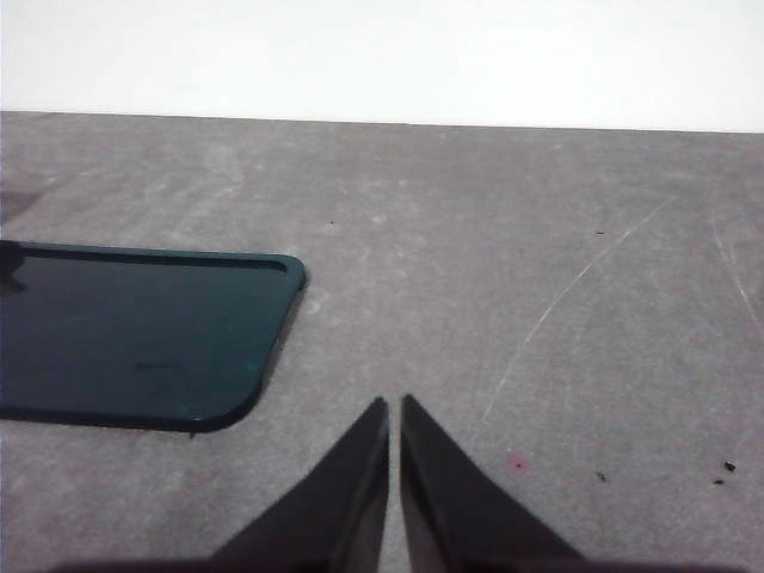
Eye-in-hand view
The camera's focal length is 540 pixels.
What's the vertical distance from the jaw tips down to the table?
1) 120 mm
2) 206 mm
1)
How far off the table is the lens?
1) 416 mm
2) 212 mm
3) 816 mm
2)
